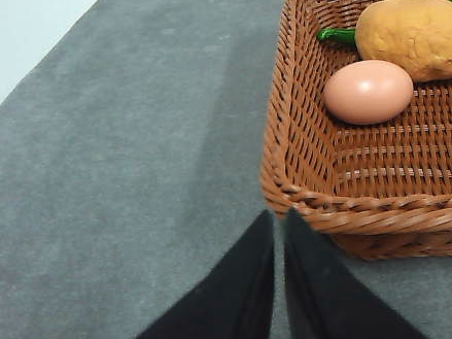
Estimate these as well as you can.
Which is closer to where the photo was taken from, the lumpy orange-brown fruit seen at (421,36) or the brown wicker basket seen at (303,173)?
the brown wicker basket
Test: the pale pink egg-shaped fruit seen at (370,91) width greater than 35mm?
yep
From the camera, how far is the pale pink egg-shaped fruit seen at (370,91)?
about 301mm
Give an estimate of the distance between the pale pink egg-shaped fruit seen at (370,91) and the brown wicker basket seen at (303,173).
about 83mm
